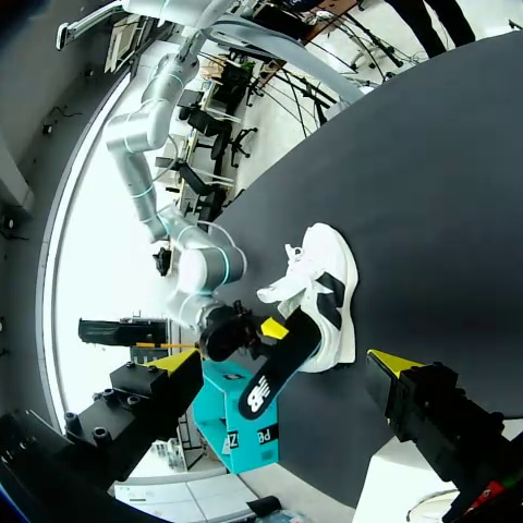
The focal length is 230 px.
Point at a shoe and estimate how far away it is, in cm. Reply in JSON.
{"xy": [319, 282], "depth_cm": 40.6}
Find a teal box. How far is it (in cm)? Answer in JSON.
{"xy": [246, 446], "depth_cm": 48.6}
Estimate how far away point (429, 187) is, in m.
0.310
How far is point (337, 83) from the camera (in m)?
0.719
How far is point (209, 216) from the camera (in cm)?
242.8
